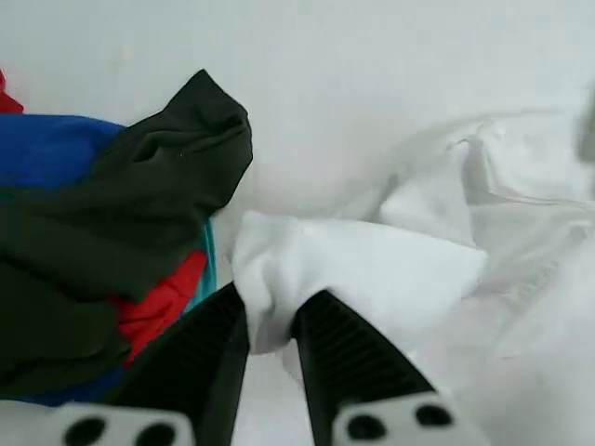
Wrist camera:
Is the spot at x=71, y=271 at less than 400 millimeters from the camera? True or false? True
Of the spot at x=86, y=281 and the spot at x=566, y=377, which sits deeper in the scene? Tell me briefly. I'd go with the spot at x=566, y=377.
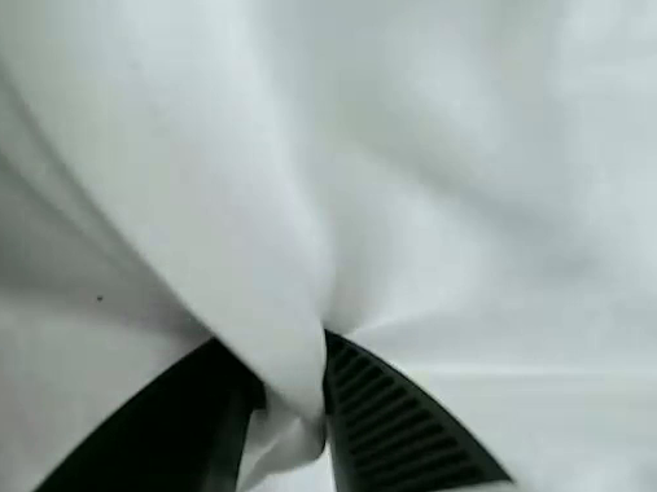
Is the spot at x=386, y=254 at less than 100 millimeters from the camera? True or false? False
